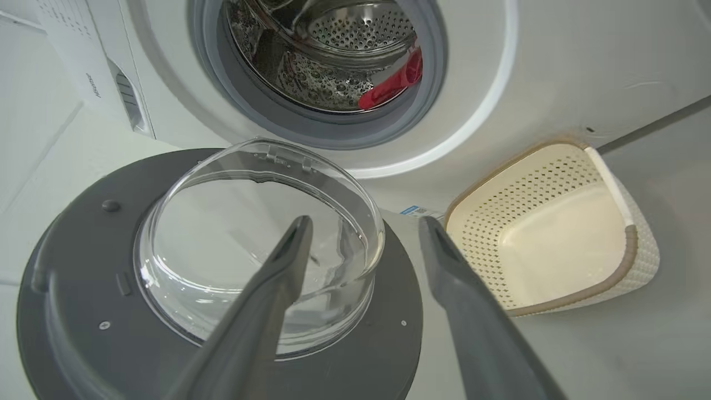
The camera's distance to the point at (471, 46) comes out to 0.31 meters.
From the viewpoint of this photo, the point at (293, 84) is 0.64 meters away.
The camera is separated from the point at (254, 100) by 0.43 meters.
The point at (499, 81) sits 0.33 meters from the camera.
